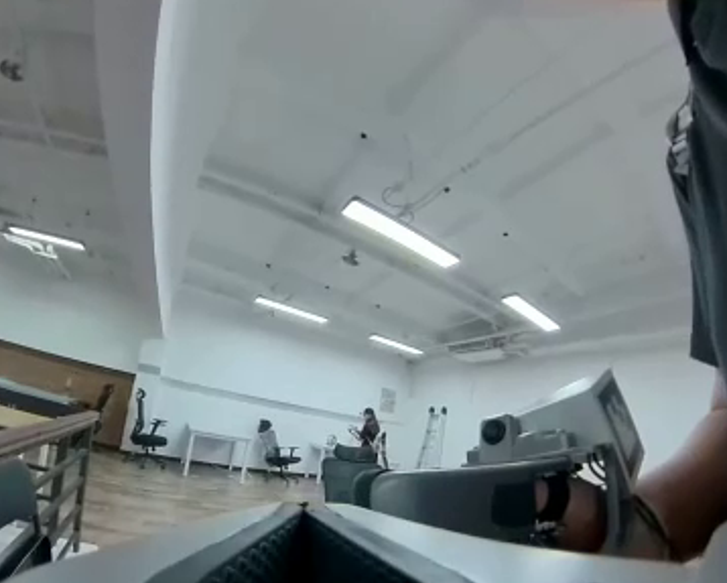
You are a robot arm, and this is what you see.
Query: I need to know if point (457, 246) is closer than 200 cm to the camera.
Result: No
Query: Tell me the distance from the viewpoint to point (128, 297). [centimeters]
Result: About 437.9 cm
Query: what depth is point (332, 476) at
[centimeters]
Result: About 207.6 cm
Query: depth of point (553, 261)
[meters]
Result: About 4.023 m
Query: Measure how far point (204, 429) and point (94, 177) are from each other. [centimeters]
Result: About 429.8 cm
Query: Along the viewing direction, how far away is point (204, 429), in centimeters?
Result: About 453.3 cm
